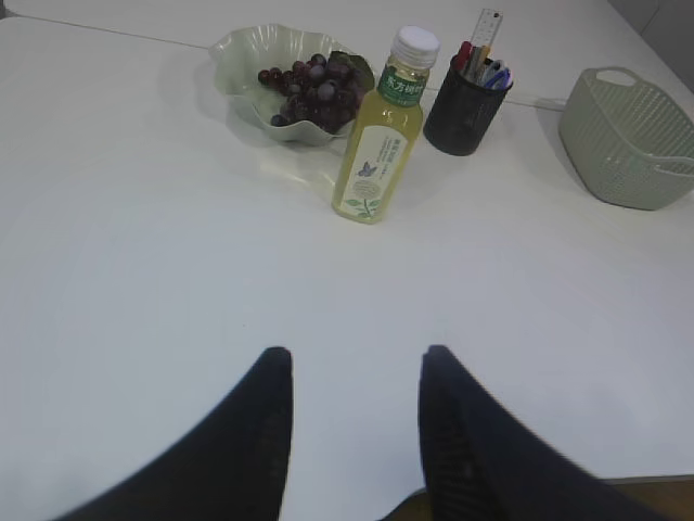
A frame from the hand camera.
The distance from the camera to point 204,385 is 395 mm.
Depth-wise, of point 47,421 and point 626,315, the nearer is point 47,421.
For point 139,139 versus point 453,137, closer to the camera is point 139,139.
